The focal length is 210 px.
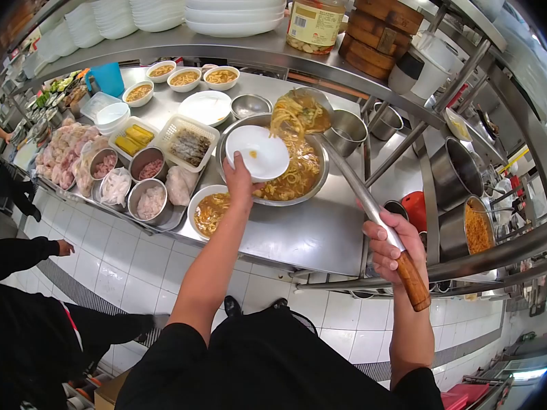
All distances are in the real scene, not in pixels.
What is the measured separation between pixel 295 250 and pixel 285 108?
0.426 m

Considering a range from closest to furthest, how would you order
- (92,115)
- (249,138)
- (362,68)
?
(362,68), (249,138), (92,115)

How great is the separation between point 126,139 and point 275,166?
635mm

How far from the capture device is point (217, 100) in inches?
33.09

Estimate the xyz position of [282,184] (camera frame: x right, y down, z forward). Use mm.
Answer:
(30, -64, 657)

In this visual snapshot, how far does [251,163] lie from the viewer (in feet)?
1.869

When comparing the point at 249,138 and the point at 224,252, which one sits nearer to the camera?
the point at 224,252

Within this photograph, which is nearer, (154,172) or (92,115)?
(154,172)

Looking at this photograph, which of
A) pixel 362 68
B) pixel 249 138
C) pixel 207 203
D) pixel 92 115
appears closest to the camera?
pixel 362 68

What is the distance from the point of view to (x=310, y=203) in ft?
2.334

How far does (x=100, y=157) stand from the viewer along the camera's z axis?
0.611 m

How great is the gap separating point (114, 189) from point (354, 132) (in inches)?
37.20

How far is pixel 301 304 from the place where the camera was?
4.504 feet

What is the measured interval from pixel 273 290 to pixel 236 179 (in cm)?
115.3

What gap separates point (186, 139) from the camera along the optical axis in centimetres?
70.8

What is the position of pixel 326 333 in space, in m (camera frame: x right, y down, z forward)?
(0.390, 0.936, 1.290)

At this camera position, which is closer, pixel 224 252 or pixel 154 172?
pixel 224 252

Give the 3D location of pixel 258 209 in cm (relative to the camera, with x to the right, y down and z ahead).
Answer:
(-5.1, 1.6, 69.0)

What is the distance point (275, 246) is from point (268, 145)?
0.311 m

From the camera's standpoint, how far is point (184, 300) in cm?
31.6

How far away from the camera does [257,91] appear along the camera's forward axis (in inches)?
36.56

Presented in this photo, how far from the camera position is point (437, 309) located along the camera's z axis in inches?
57.89

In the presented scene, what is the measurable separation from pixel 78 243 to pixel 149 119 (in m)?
1.488
